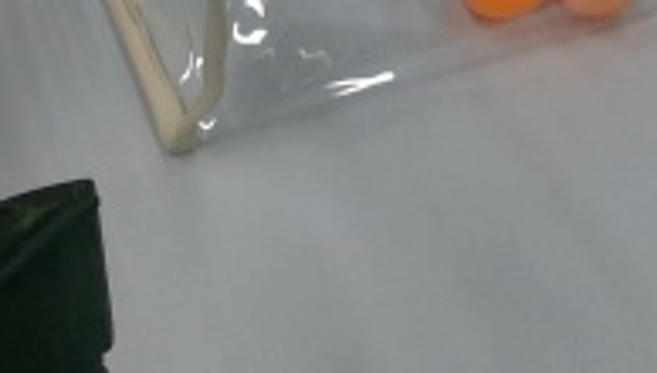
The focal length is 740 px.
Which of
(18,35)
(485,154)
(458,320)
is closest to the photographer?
(458,320)

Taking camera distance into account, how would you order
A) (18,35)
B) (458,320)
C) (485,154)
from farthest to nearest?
(18,35), (485,154), (458,320)

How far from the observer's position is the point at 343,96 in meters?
0.285

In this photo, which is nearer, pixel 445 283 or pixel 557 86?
pixel 445 283

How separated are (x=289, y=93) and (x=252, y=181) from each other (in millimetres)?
41

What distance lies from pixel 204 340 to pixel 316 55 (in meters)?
0.121

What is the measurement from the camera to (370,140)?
0.901 ft

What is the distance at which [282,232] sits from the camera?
0.835ft

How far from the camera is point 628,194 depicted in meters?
0.264

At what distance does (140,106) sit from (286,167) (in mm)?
60

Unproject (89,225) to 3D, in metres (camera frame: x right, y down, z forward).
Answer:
(-0.026, 0.004, 0.083)

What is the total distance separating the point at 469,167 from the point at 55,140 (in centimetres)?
14.9

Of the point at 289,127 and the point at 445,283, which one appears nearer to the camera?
the point at 445,283

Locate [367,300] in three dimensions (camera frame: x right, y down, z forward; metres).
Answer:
(0.013, 0.037, 0.242)

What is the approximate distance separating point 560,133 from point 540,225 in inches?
1.66

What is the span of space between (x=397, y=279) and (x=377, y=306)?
0.012 metres

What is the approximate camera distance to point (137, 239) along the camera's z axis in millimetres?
253

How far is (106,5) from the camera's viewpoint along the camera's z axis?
30.5cm

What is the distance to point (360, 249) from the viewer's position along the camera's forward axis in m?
0.252

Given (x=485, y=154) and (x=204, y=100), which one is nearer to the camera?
(x=204, y=100)

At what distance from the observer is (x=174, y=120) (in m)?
0.271

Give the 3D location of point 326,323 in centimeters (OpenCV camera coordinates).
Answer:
(0.0, 4.4, 23.8)

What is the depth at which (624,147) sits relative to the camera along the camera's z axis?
275 mm
